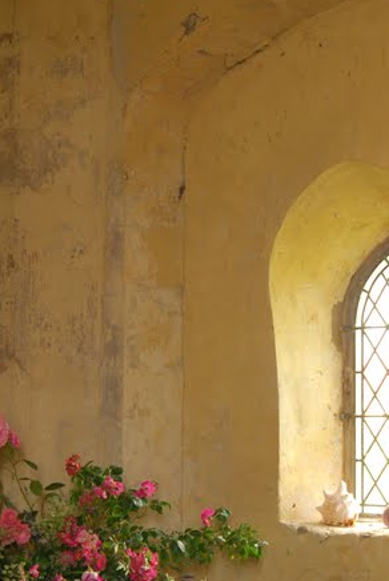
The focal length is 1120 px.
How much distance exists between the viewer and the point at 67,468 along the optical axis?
4525 millimetres

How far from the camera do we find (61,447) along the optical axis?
4.87m

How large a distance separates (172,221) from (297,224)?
24.2 inches

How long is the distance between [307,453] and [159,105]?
169 cm

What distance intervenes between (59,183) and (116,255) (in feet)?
1.29

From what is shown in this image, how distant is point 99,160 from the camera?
5017mm

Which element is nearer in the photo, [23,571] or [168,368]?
[23,571]

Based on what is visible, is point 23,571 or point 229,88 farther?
point 229,88

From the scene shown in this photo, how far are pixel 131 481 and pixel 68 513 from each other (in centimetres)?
40

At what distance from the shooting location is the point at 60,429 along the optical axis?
488cm

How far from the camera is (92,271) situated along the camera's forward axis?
4955 mm

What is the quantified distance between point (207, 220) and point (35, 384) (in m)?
1.06

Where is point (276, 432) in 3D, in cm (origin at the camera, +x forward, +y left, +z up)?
(476, -35, -61)

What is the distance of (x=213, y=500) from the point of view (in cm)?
492

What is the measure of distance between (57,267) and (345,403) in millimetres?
1422

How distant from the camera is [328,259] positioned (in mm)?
5068

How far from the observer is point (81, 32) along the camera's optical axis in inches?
201

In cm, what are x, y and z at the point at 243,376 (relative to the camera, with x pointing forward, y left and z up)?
(491, -21, -38)

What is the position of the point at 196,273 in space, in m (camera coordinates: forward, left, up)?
(5.10, -0.01, 0.07)

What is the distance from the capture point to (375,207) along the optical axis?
4.90m
